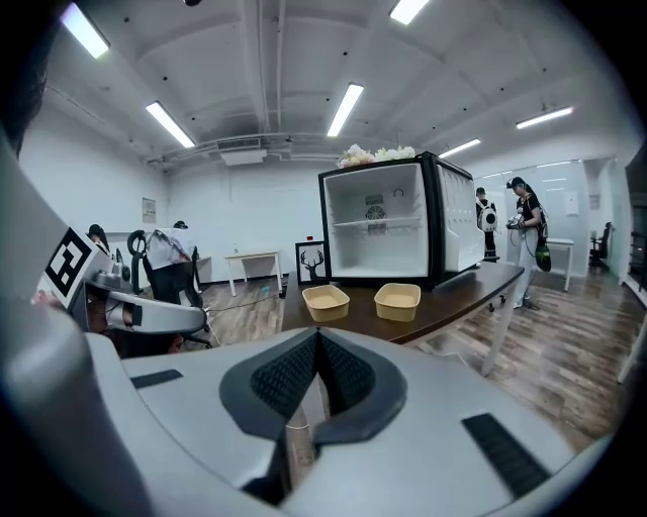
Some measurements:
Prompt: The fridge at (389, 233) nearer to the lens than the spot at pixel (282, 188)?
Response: Yes

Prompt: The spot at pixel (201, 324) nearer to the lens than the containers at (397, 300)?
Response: Yes

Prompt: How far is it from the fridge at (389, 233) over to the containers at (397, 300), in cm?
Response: approx 38.5 centimetres

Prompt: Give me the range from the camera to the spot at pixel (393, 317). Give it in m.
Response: The depth is 0.354 metres.

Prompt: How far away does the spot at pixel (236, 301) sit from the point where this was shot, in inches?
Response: Looks like 94.5 inches.

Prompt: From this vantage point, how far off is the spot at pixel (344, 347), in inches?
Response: 3.2 inches, roughly.

